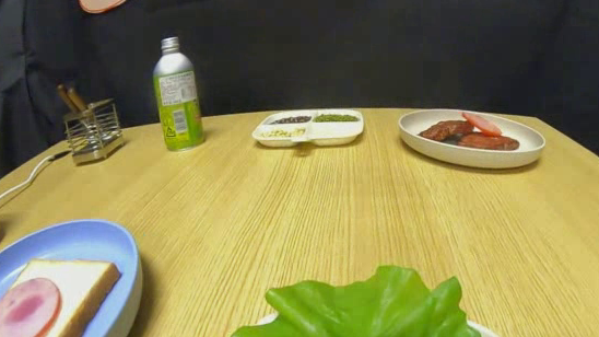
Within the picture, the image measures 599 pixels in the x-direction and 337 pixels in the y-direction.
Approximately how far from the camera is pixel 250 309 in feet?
0.698

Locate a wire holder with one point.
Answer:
(92, 130)

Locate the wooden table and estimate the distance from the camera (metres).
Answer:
(330, 206), 0.345 metres

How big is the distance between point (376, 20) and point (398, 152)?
0.405 m

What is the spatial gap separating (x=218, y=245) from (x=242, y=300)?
0.259ft

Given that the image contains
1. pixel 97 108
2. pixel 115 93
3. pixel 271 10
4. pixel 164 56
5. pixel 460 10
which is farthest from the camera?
pixel 115 93

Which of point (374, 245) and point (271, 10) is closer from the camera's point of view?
point (374, 245)

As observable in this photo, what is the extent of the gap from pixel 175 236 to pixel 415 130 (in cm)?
38.8

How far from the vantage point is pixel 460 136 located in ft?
1.520

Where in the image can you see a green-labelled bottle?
[177, 96]

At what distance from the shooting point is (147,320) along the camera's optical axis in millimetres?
205

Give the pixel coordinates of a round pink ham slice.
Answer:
(22,316)

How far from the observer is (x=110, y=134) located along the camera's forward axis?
616mm

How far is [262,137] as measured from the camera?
0.529 metres

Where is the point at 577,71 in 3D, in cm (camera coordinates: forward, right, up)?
(58.8, 57.6, 28.9)

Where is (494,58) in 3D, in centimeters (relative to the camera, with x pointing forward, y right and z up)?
(66.6, 39.8, 29.8)

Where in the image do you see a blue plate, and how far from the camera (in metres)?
(90,241), 0.278 metres

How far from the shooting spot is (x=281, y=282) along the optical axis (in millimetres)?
237

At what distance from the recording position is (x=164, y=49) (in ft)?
1.669

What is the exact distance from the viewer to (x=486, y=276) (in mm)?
214

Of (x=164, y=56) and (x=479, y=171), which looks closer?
(x=479, y=171)

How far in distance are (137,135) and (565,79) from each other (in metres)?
0.938

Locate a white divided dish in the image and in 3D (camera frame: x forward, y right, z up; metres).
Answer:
(308, 126), at (0.562, 0.013, 0.077)
